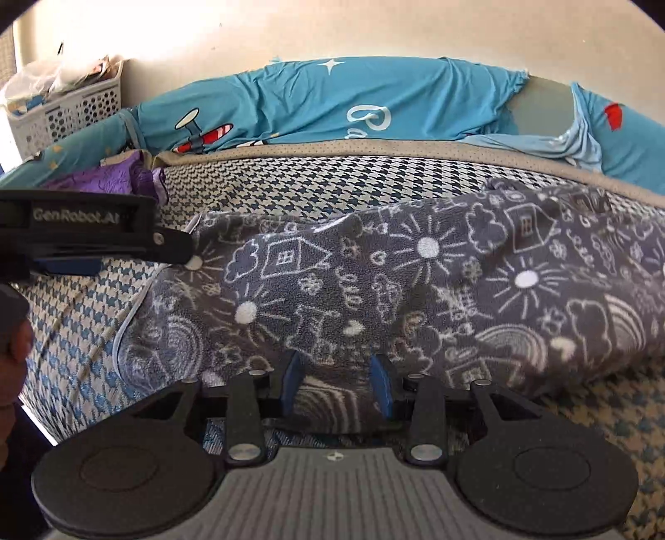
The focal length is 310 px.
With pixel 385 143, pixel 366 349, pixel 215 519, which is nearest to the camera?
pixel 215 519

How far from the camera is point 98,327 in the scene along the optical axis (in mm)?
224

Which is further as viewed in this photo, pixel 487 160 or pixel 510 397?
pixel 487 160

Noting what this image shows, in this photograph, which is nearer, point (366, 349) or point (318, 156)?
point (366, 349)

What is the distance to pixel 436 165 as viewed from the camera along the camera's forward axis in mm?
415

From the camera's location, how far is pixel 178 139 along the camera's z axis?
57.6 cm

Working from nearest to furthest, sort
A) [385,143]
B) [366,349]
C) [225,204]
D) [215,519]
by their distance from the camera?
[215,519] < [366,349] < [225,204] < [385,143]

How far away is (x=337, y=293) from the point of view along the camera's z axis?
192 mm

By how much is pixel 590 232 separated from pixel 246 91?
58.4 centimetres

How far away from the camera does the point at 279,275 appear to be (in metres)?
0.205

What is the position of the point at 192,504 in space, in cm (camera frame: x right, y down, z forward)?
(-2.4, 3.7, 3.9)

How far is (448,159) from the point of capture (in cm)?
43.6

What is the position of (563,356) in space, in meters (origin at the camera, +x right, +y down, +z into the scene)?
(0.126, 0.037, 0.133)

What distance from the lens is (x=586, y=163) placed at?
0.372 metres

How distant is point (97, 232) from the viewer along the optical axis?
87mm

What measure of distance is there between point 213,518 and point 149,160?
74.9 centimetres

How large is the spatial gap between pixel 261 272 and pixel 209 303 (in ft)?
0.141

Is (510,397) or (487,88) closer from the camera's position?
(510,397)

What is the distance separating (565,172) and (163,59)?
92.5 cm

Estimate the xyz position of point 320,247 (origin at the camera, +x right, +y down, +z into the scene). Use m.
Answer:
(-0.010, -0.029, 0.218)

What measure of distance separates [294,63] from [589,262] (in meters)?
0.569

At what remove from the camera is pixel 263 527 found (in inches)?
1.48

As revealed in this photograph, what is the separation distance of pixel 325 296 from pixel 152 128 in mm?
686
